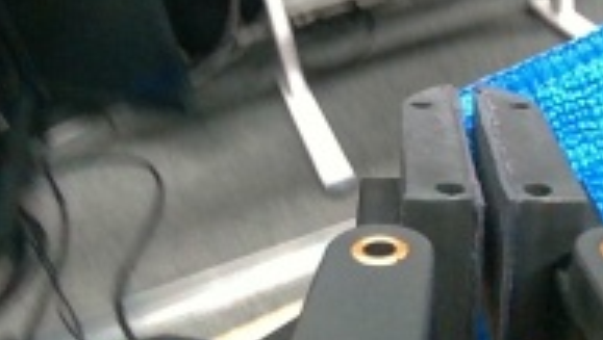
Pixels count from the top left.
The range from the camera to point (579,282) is 0.07 m.
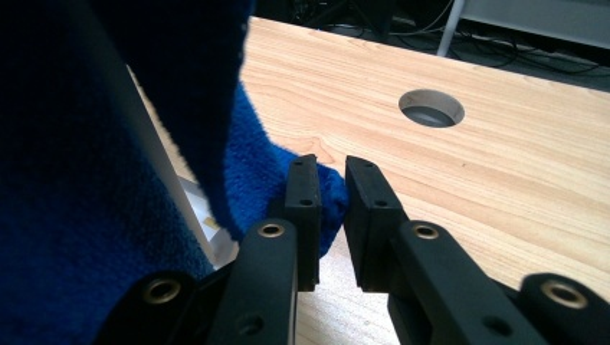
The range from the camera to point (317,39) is 0.33 m.
